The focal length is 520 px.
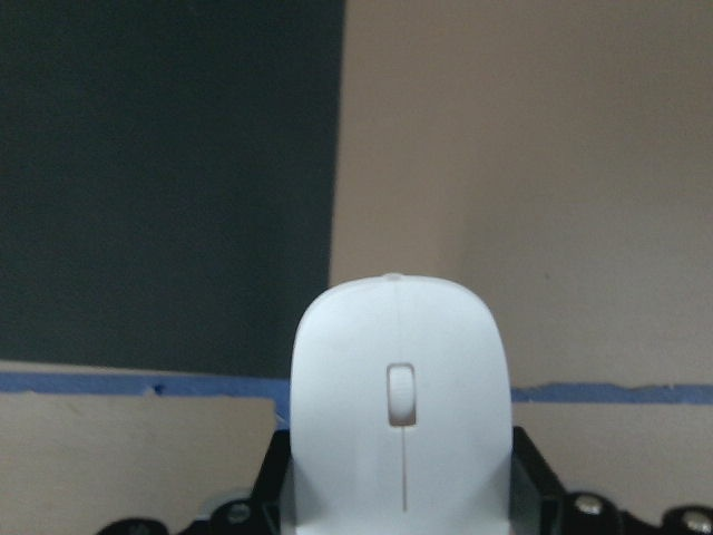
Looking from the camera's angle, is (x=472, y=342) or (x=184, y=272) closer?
(x=472, y=342)

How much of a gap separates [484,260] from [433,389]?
11.3 cm

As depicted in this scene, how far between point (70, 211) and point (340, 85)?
12.8 cm

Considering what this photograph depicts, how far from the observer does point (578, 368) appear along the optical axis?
0.245 meters

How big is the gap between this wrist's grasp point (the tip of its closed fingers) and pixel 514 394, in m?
0.105

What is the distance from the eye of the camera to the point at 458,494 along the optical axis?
136 millimetres

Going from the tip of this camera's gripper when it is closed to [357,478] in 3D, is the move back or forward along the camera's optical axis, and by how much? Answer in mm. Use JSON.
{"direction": "back", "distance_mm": 26}

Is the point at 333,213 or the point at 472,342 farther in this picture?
the point at 333,213

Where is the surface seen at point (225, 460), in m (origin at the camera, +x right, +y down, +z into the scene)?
(-0.062, 0.091, 0.243)

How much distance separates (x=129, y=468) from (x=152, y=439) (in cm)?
1.8

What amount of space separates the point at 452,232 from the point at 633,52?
0.365ft

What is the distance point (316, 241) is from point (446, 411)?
115mm

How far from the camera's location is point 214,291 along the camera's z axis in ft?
0.757

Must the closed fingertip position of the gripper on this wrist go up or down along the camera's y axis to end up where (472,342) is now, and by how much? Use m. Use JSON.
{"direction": "up", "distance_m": 0.038}

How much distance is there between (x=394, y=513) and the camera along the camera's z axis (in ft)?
0.442

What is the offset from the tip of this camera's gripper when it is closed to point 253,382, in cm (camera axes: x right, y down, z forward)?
(-6.0, -0.5, 7.8)

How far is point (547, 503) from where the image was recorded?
114 millimetres

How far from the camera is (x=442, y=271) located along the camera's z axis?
9.29 inches

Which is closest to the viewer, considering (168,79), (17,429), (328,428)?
(328,428)

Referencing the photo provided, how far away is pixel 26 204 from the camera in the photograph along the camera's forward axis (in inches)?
8.72

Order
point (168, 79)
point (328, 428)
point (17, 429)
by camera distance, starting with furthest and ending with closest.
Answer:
point (17, 429) > point (168, 79) > point (328, 428)

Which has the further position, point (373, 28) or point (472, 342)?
point (373, 28)

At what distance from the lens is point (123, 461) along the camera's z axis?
24.1 cm

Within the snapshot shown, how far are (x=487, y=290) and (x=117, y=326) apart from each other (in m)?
0.168

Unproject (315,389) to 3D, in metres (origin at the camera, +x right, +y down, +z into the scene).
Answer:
(-0.011, 0.032, 0.134)

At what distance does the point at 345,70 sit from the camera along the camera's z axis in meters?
0.222

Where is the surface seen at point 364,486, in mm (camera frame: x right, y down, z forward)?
(2, 57, 134)
